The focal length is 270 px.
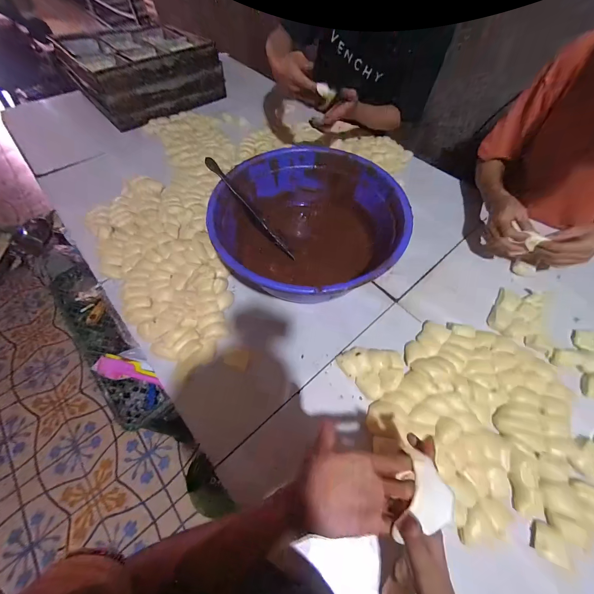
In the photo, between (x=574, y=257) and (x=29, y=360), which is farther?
(x=29, y=360)

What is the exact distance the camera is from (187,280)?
0.626 m

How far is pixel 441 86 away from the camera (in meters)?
1.013

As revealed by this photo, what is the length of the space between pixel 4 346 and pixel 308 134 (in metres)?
2.104

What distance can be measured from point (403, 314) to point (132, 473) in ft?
4.689

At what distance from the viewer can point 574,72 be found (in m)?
0.542

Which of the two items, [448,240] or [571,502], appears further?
[448,240]

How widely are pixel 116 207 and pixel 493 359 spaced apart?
0.980 m

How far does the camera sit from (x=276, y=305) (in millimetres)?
647

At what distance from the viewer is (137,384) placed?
68.3cm

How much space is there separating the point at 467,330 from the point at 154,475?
1420 mm

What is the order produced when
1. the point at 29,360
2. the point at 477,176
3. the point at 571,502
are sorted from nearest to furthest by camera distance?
the point at 571,502, the point at 477,176, the point at 29,360

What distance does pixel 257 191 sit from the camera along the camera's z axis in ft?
2.294

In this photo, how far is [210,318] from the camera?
1.924 feet

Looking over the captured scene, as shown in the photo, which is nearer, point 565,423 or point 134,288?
point 565,423

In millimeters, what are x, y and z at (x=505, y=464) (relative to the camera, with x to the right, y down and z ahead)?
(350, 281, 447)

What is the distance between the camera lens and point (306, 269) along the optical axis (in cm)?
81.2

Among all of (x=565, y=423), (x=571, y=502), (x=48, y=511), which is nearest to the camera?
(x=571, y=502)

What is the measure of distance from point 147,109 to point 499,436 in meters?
1.380

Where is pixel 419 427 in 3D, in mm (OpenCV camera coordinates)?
(217, 230, 470)

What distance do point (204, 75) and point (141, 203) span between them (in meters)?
0.635

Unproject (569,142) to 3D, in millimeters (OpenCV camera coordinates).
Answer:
(663, -376, 649)

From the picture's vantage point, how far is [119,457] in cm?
130.0
